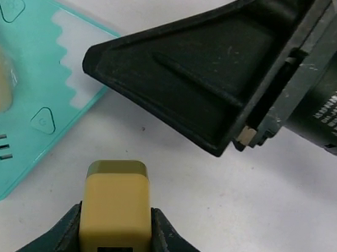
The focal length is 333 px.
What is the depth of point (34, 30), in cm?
18.8
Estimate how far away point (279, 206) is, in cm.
34.7
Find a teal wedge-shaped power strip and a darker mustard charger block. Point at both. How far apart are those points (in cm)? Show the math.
Teal wedge-shaped power strip: at (45, 79), depth ≈ 19.7 cm
Darker mustard charger block: at (115, 223), depth ≈ 11.8 cm
Offset in the image plane ≈ 8.7 cm
Depth offset = 19.7 - 11.8 = 7.9 cm
Total distance = √(offset in the image plane² + depth offset²) = √(8.7² + 7.9²) = 11.8 cm
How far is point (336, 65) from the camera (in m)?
0.159
